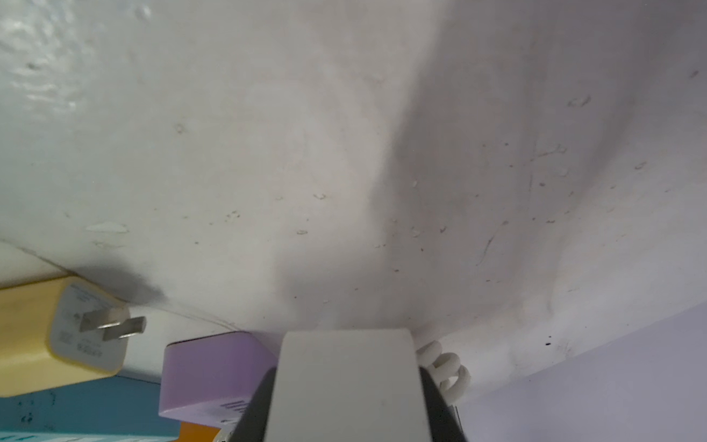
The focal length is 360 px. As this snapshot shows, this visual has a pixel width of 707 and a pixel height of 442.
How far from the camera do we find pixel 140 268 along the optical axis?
133 millimetres

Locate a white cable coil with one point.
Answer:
(447, 371)

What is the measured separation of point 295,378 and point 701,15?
12.0 centimetres

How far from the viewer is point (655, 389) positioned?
40.9 centimetres

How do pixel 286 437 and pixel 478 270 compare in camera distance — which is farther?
pixel 478 270

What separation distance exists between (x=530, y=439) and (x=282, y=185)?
664 millimetres

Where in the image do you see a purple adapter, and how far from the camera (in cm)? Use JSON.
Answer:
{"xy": [211, 379], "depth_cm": 19.8}

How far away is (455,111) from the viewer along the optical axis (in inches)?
3.56

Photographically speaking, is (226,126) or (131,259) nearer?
(226,126)

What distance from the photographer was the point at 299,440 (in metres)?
0.077

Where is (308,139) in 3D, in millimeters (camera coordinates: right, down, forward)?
(-11, -20, 90)

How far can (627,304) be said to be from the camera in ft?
0.960

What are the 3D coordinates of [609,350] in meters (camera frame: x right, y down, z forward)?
(0.307, 0.143, 0.452)

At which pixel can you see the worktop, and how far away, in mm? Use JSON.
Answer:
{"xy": [232, 89], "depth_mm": 74}

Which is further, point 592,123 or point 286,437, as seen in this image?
point 592,123

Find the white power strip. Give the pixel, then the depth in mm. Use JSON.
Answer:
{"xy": [345, 396], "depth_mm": 84}

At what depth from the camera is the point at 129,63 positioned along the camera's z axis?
0.066m

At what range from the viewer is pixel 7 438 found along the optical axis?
193 mm

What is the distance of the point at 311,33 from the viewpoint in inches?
2.63

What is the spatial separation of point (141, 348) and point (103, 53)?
185 mm

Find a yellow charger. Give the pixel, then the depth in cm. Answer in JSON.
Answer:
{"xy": [20, 334], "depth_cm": 11.7}

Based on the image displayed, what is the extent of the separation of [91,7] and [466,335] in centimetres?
29.5
